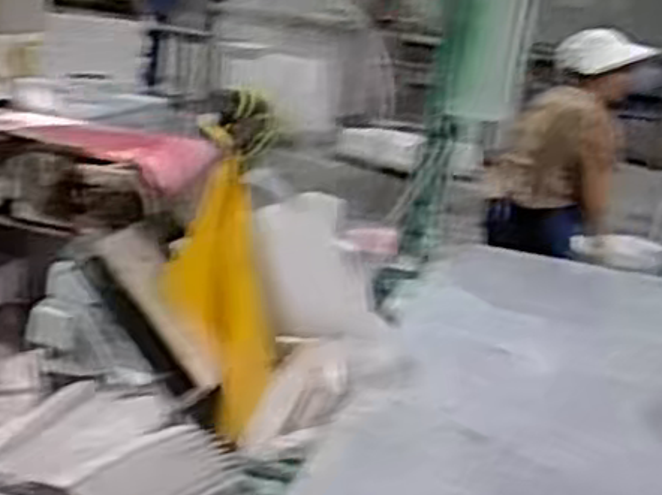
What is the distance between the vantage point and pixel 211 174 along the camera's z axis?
5.672 ft

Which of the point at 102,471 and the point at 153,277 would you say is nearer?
the point at 102,471

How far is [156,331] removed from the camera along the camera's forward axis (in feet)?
5.294

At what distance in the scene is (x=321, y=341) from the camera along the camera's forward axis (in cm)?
168.2

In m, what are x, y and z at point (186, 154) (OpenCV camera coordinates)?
(-0.377, -0.242, 2.790)

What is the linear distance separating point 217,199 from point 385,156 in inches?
47.63

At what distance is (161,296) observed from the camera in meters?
1.676

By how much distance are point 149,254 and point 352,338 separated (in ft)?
1.230

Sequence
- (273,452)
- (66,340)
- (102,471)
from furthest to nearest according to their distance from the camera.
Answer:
(66,340), (273,452), (102,471)

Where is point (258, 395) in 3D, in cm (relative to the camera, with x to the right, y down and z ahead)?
(-11.6, 23.8, 170.7)

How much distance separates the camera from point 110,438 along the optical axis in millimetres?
1407

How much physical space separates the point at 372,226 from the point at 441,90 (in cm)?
38.8

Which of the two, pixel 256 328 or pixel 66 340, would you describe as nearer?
pixel 256 328

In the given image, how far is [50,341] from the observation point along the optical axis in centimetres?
254.7

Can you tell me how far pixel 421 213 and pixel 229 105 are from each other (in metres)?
0.577

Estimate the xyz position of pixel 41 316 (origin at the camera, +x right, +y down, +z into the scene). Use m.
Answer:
(-0.688, 0.163, 2.495)

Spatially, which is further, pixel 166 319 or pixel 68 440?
pixel 166 319

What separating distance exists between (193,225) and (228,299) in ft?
0.441

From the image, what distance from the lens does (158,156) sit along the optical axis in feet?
9.234

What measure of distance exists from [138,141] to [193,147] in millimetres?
190

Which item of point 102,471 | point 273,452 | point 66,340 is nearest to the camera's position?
point 102,471

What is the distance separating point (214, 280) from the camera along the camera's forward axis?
5.657ft

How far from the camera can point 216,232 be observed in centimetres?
171.8
